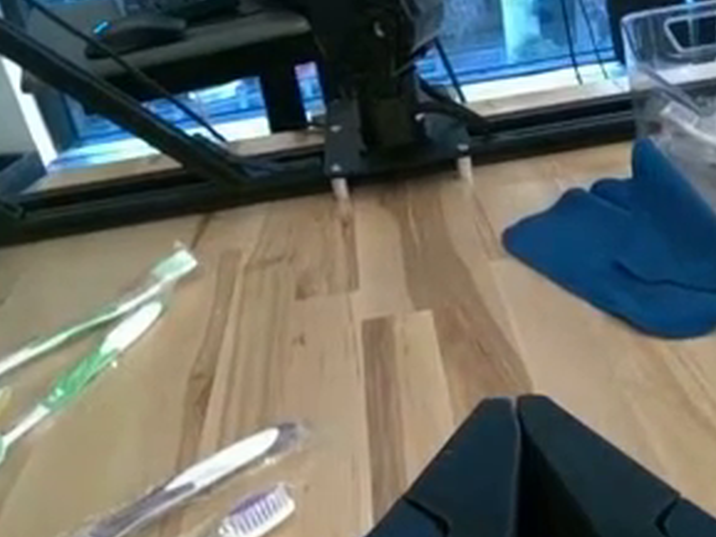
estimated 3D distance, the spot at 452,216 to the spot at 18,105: 314.1 cm.
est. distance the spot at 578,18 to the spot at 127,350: 332.7 cm.
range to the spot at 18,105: 335.8 cm.
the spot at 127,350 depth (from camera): 52.1 cm.
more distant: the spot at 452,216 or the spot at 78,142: The spot at 78,142.
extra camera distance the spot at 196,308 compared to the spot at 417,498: 48.3 cm.
